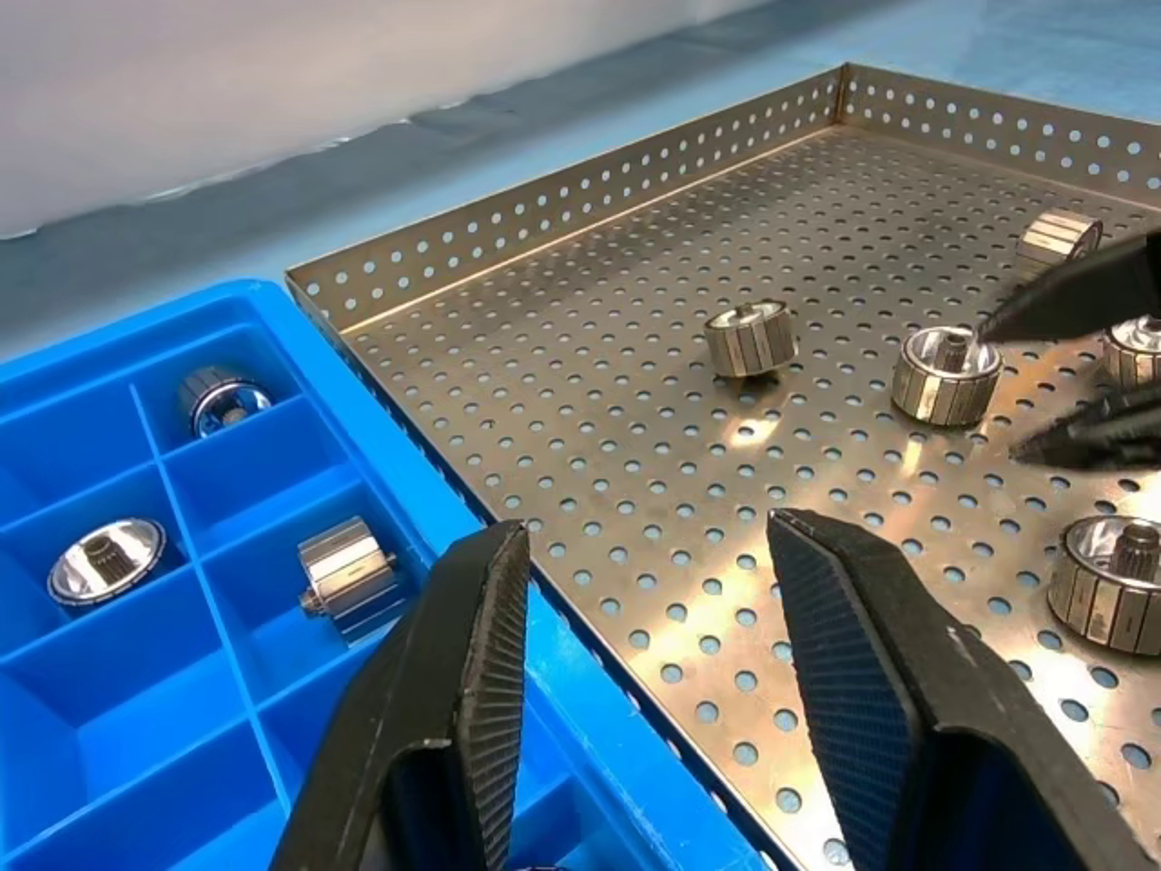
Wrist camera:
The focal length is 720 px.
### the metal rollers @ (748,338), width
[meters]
It's about 0.035m across.

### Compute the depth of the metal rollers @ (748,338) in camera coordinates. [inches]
The depth is 11.8in.

